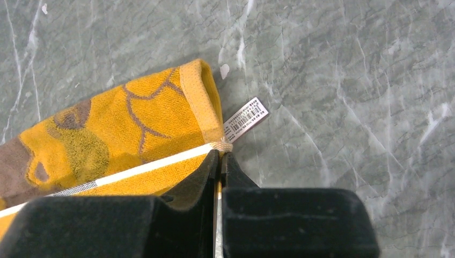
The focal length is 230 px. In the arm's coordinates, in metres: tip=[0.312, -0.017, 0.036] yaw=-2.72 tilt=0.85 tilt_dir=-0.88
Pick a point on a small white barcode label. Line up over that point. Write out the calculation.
Small white barcode label: at (246, 119)
Spot straight below the gripper: (236, 150)
Offset right in the picture ~ 0.008 m
Offset up in the picture ~ 0.023 m
Picture right, in the arm's axes = (cos(yaw), sin(yaw)) = (cos(-2.72), sin(-2.72)) = (-0.912, -0.409)
Picture up, in the arm's axes = (-sin(yaw), cos(yaw)) = (0.409, -0.912)
Move = offset right * picture right + offset up * picture up = 0.008 * (-0.912, -0.409) + 0.023 * (0.409, -0.912) = (0.002, -0.024) m
Target = tip + move = (0.312, -0.017) + (0.002, -0.024) = (0.314, -0.041) m
Distance to move = sqrt(0.002**2 + (-0.024)**2) = 0.024 m
Lined up to begin with (within 0.02 m)? 0.024 >= 0.02, so no
